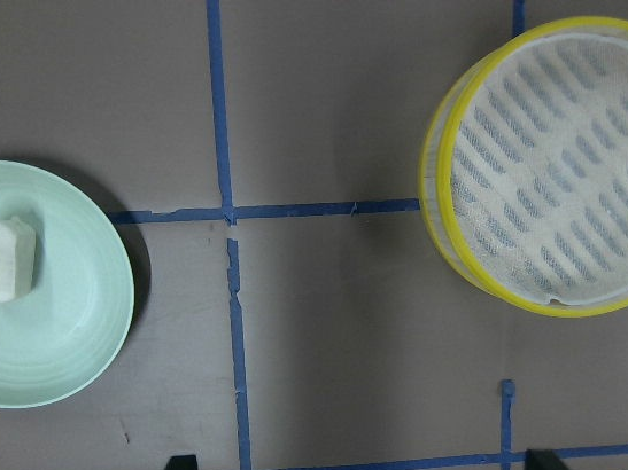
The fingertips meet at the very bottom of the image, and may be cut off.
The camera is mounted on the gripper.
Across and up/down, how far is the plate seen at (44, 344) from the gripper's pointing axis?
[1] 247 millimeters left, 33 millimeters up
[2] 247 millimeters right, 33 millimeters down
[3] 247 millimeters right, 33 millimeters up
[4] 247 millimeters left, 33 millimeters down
[4] 247 millimeters left, 33 millimeters down
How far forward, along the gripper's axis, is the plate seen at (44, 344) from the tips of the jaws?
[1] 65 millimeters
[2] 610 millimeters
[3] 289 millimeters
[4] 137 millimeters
[3] 289 millimeters
